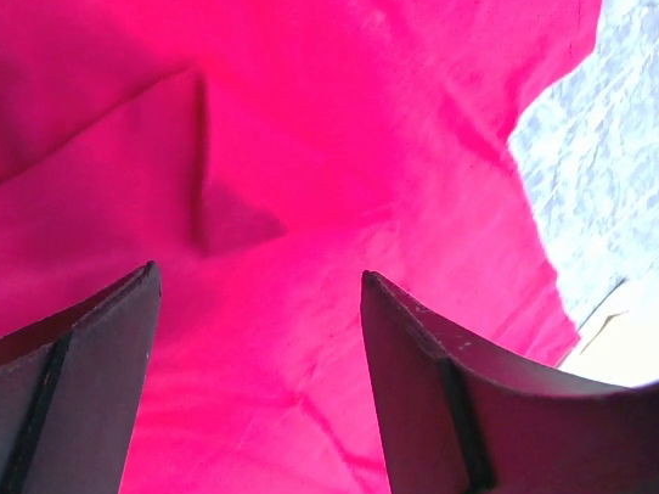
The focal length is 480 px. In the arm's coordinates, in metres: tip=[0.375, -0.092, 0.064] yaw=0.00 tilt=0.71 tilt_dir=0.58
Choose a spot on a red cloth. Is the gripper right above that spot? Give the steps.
Red cloth: pixel (270, 112)
Spot straight below the gripper: (194, 220)
Gap right in the picture ~ 0.037 m
Gap up in the picture ~ 0.036 m
Picture right, in the arm's axes = (cos(yaw), sin(yaw)) = (cos(0.00), sin(0.00)) = (1.000, 0.000)
Picture up, in the arm's axes = (-sin(yaw), cos(yaw)) = (0.000, 1.000)
Move = gap right * picture right + gap up * picture up = 0.037 * (1.000, 0.000) + 0.036 * (0.000, 1.000) = (0.037, 0.036) m
Target = tip + move = (0.375, -0.092) + (0.037, 0.036) = (0.412, -0.056) m
Length of the move = sqrt(0.037**2 + 0.036**2) = 0.052 m
Lined up (within 0.02 m)? 0.052 >= 0.02, so no
